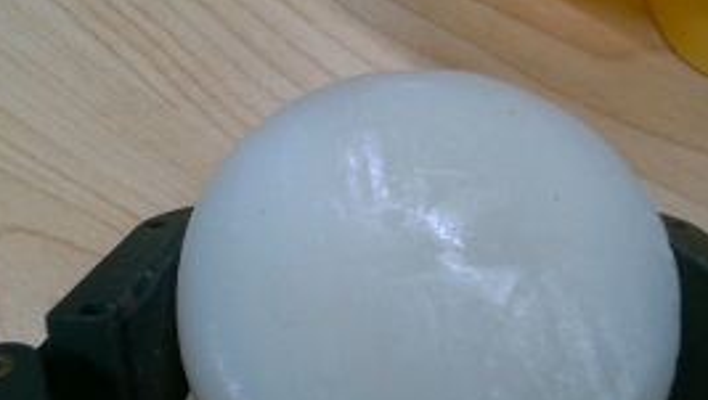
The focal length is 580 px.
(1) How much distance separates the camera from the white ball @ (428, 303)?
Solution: It's 60 mm away.
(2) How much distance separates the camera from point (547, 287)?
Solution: It's 61 mm away.
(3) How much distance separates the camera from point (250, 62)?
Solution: It's 133 mm away.
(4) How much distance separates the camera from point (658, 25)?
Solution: It's 133 mm away.
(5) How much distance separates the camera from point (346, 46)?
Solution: It's 134 mm away.
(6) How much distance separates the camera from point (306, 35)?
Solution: It's 136 mm away.
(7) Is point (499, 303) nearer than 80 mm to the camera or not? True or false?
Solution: True
